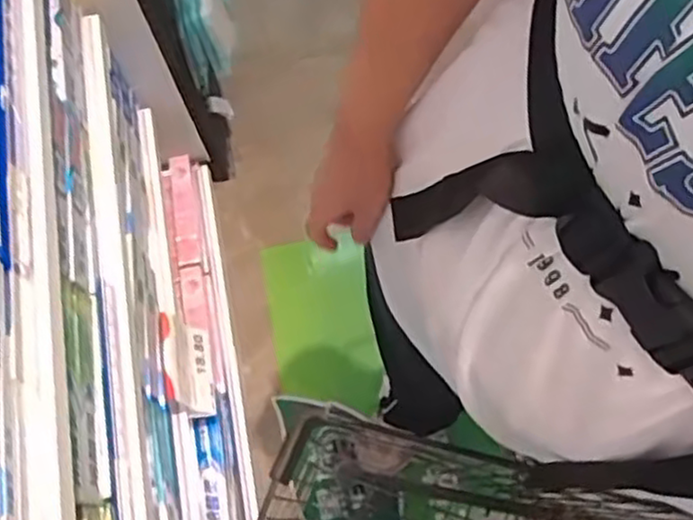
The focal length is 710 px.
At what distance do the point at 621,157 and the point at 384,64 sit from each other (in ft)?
0.87

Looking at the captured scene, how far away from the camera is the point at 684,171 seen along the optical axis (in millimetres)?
269

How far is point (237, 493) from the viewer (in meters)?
1.17

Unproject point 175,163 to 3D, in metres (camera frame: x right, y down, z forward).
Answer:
(-0.325, -0.184, 1.344)

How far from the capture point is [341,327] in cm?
149.2

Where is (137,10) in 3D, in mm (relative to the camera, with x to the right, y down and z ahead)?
(-328, -393, 1112)

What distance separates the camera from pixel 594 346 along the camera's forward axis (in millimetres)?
353

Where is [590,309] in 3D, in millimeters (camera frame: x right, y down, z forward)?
(119, 24, 347)

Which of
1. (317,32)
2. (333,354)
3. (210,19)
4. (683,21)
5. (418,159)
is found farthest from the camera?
(317,32)

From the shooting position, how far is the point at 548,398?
1.311 feet

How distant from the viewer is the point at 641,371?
338 millimetres

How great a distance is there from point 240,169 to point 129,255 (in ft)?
2.15

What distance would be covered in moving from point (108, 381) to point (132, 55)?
611mm

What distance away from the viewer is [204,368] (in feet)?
3.65

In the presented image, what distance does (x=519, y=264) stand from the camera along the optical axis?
14.55 inches

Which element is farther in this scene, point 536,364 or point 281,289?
point 281,289

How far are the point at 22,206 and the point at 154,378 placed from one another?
1.356ft

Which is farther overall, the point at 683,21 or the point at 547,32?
the point at 547,32

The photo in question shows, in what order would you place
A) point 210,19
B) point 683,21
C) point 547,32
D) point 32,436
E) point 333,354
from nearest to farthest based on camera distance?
point 683,21
point 547,32
point 32,436
point 210,19
point 333,354

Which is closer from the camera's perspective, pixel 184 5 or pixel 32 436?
pixel 32 436

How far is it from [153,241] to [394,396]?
493mm

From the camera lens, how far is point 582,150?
31.9 cm

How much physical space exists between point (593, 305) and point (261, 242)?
4.207 feet
